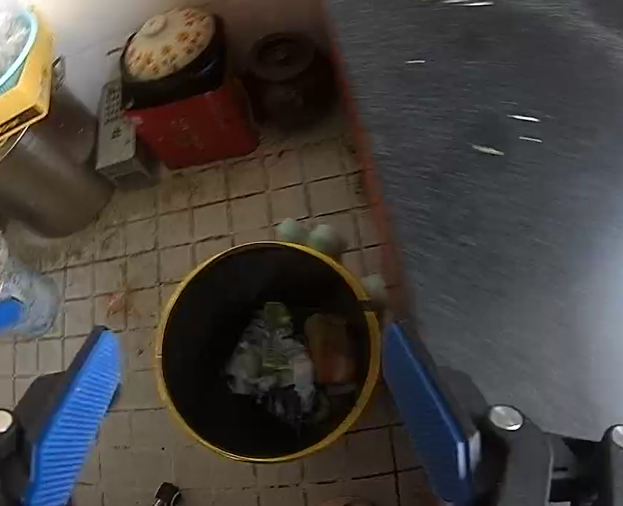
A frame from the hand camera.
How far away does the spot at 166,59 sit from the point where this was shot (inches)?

33.0 inches

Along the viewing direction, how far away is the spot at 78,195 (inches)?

40.3 inches

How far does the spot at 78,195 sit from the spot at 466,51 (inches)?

41.2 inches

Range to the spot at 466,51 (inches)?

9.2 inches

